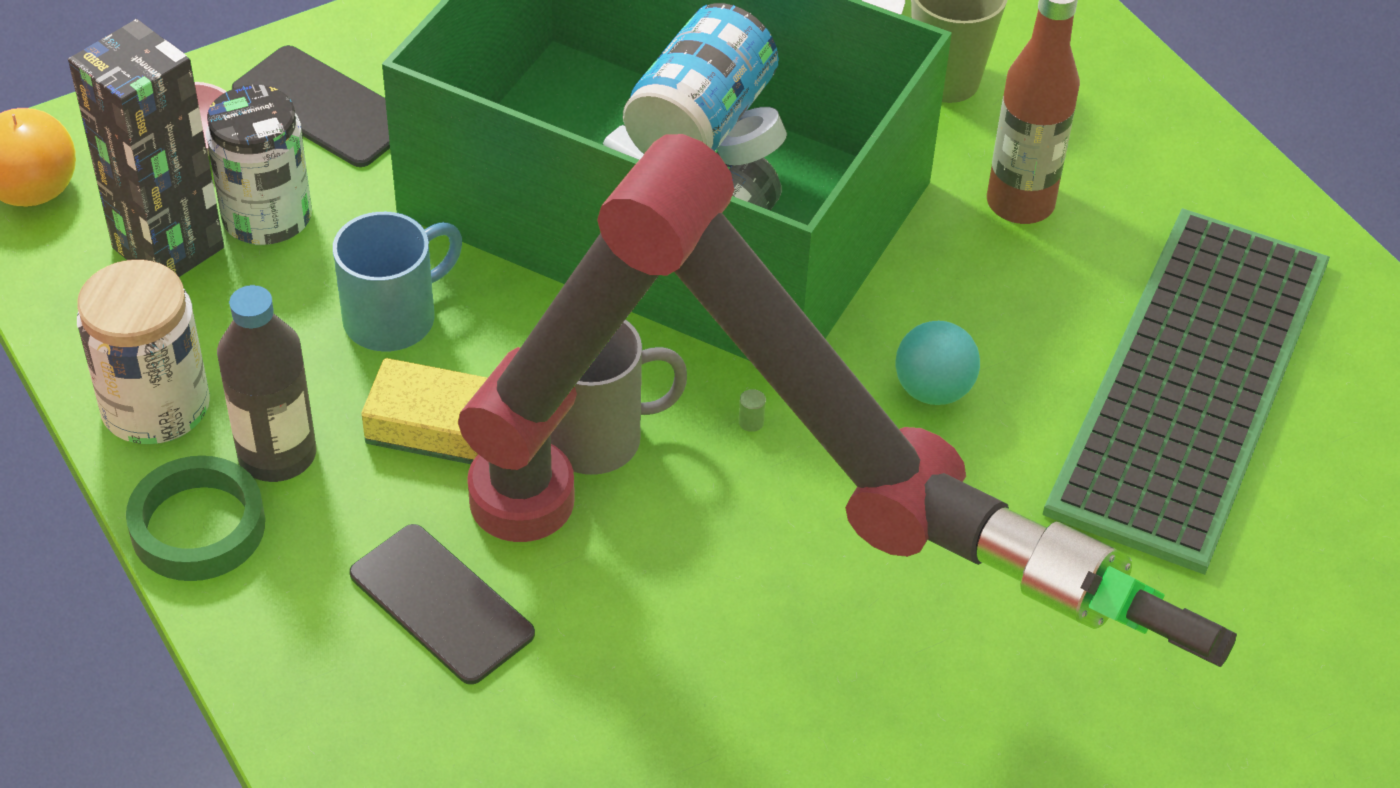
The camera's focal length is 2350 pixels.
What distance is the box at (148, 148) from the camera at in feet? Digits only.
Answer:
6.0
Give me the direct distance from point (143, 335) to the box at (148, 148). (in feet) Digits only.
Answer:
0.6
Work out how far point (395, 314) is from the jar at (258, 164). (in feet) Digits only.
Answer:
0.6
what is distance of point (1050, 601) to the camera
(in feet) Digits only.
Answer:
5.0
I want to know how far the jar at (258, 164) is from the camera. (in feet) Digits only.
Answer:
6.2
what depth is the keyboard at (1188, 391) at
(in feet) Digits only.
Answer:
6.1
